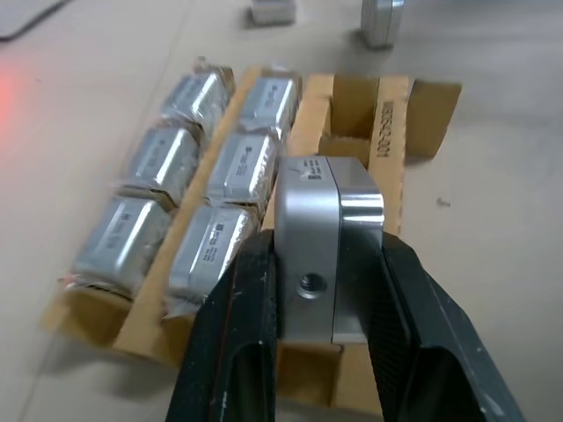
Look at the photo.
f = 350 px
1. Where in the image do you see any tan cardboard divider tray, and how far from the camera (in centimeters)?
(391, 122), 18.7 cm
2. please estimate depth for the spot at (355, 296)
8.2 cm.
3. how far apart the spot at (272, 243) and the spot at (133, 345)
8.3 cm.
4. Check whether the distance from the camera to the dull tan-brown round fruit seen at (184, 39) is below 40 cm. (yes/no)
There isn't a dull tan-brown round fruit in this view.
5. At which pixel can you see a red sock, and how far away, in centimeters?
I'd need a view that shows the red sock, and this one doesn't.
